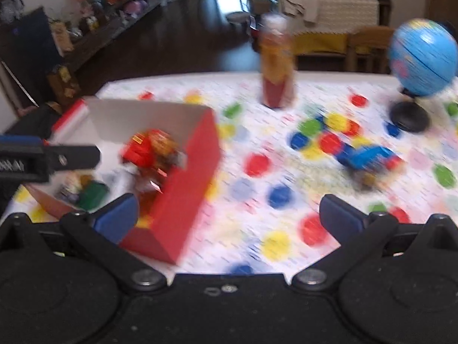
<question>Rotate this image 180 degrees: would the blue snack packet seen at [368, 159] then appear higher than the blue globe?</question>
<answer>Yes</answer>
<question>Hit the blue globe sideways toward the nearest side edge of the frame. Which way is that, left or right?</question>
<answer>Right</answer>
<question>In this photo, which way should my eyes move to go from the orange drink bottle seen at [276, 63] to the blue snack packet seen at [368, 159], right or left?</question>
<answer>Right</answer>
